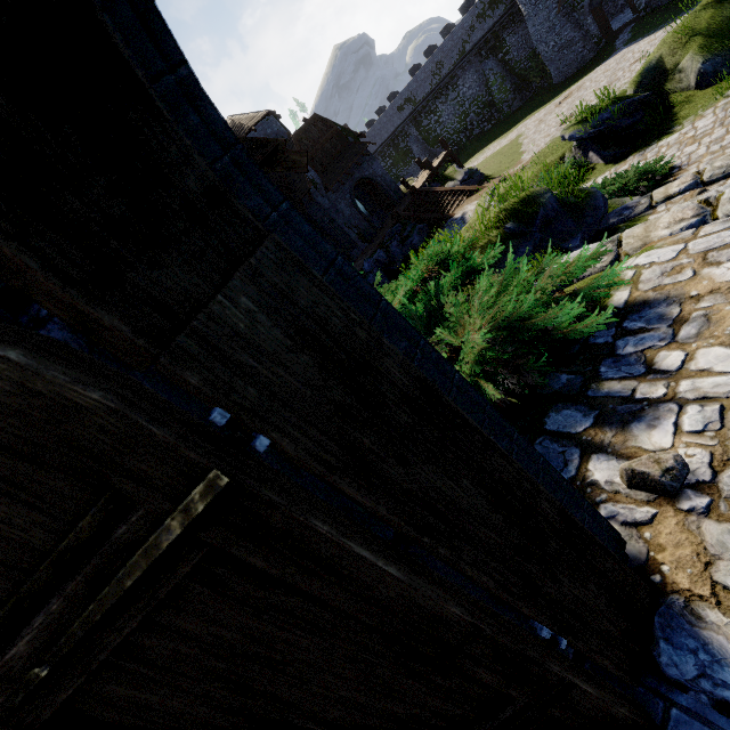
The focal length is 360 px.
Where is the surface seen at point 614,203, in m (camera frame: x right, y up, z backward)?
(6.58, 4.26, -9.64)

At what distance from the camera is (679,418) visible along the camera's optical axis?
1954 millimetres

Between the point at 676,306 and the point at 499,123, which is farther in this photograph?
the point at 499,123

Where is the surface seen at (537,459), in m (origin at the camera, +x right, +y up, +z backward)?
(0.67, -0.37, -1.42)

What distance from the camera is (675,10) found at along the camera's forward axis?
993 inches

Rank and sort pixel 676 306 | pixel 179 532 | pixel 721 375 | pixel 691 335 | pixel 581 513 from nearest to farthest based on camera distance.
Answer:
1. pixel 179 532
2. pixel 581 513
3. pixel 721 375
4. pixel 691 335
5. pixel 676 306

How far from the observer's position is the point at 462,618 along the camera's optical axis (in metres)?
0.85

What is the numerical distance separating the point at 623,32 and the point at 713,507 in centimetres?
4463

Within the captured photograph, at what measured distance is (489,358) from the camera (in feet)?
8.59

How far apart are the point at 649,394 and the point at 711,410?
1.09 ft

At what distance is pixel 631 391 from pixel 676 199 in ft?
20.5

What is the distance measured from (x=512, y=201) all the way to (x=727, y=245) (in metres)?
5.98

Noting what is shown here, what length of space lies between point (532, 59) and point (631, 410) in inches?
1958

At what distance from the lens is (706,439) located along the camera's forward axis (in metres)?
1.78

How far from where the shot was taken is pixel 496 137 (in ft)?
125

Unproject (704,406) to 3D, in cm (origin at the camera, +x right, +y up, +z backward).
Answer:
(179, -22, -192)

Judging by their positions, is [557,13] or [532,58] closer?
[557,13]

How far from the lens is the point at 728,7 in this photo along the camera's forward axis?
11.5 meters

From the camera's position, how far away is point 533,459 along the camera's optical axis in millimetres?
1409

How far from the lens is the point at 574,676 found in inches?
41.2

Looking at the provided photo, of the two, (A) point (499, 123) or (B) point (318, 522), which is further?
(A) point (499, 123)

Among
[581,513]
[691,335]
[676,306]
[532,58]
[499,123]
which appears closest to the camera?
[581,513]

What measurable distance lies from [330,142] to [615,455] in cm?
3109
